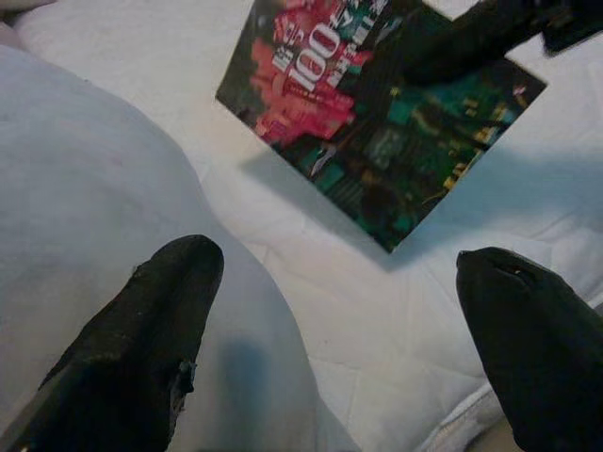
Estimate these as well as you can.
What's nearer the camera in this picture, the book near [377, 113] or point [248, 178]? The book near [377, 113].
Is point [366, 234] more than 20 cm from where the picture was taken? Yes.
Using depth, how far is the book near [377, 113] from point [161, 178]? 14.8 cm.
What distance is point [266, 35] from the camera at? 28.7 cm.
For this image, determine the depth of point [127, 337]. 6.1 cm.
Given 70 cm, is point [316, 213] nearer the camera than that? Yes.
